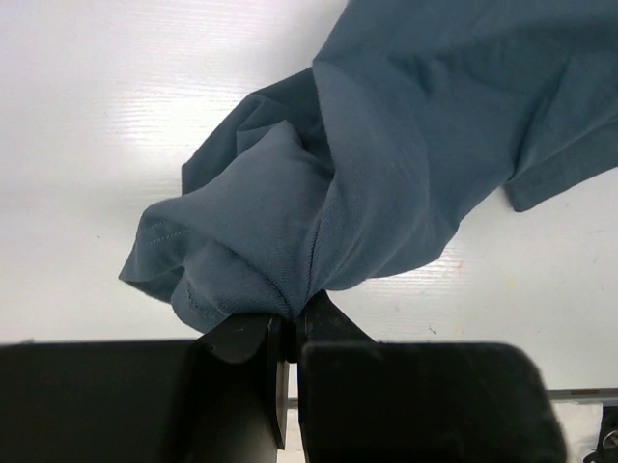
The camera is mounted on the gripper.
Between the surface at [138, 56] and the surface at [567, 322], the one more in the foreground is the surface at [138, 56].
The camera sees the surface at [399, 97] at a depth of 287 millimeters.
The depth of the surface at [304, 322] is 89 millimeters.
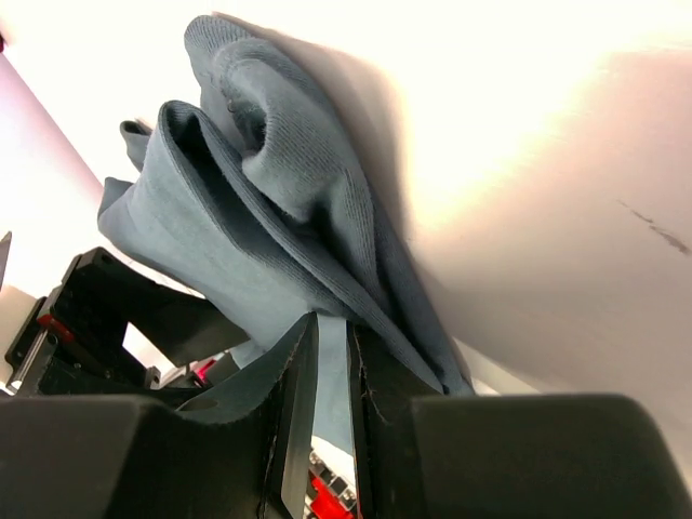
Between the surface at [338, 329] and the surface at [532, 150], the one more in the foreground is the surface at [532, 150].
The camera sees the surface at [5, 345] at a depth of 208 millimeters.
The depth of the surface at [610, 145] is 63 millimeters.
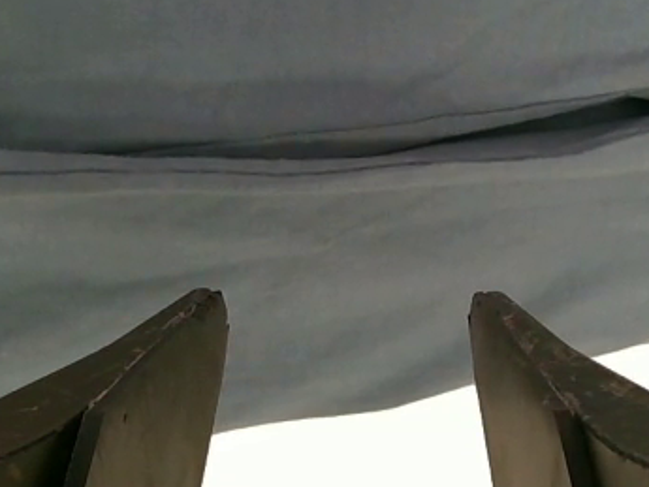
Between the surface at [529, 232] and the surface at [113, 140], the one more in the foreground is the surface at [113, 140].
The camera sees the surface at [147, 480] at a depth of 104 millimeters.
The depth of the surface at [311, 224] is 242 millimeters.
